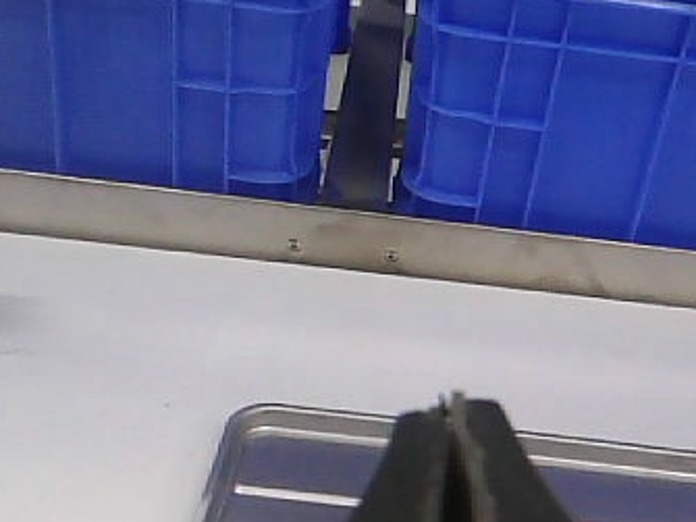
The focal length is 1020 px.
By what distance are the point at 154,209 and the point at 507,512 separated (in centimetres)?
52.7

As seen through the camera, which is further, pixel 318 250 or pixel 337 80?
pixel 337 80

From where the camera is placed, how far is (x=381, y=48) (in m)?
0.801

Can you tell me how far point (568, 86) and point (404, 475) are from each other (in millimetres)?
475

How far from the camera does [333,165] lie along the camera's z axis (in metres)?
0.631

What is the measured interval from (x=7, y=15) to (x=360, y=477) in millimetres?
309

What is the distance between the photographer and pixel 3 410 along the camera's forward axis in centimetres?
45.6

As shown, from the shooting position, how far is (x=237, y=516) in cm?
40.4

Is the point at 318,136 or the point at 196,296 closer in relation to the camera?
the point at 196,296

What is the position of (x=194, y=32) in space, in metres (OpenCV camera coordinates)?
(-0.081, -0.121, 0.545)

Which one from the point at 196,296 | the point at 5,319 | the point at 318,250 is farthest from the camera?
the point at 318,250

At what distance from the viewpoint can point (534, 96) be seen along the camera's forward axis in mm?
550

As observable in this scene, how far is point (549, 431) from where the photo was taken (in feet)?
1.553

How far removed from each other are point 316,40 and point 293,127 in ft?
0.167

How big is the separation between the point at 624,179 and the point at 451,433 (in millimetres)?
495

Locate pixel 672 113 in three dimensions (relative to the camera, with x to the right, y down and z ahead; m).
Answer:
(0.178, -0.081, 0.546)

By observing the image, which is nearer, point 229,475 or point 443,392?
point 229,475

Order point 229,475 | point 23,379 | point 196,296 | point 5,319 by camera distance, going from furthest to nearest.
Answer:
point 196,296 → point 5,319 → point 23,379 → point 229,475

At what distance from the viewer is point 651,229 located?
591 millimetres

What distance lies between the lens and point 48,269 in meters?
0.569

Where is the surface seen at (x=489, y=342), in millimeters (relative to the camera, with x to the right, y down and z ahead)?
(75, 43, 540)

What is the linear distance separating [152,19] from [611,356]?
0.986ft

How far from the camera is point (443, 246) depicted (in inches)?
23.46
